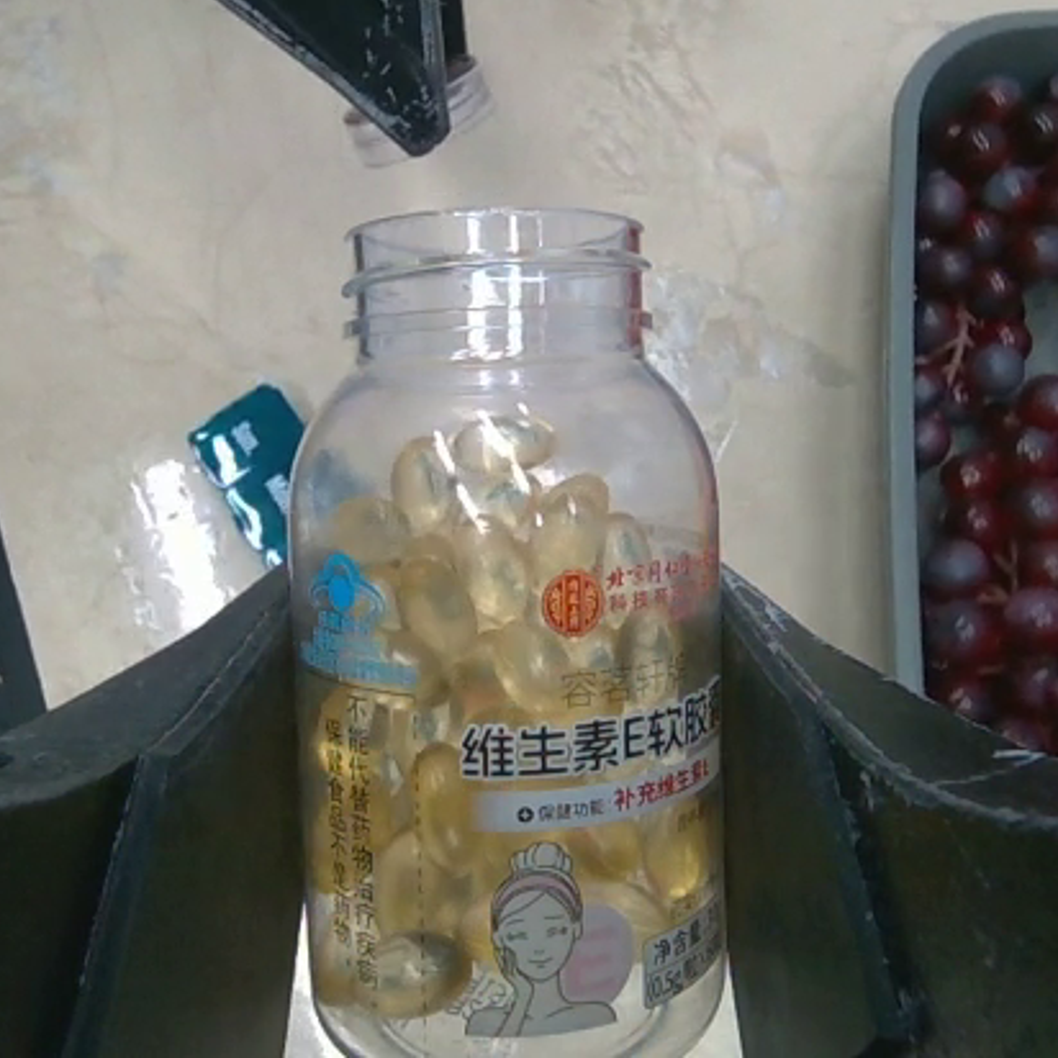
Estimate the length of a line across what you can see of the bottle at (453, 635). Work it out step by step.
Real span ≈ 4.6 cm
Edge pixels: (297, 637), (718, 632)
Apparent span = √((718 - 297)² + (637 - 632)²) = 421 px
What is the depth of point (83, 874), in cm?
6.1
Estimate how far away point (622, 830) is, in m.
0.099
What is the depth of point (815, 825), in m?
0.086
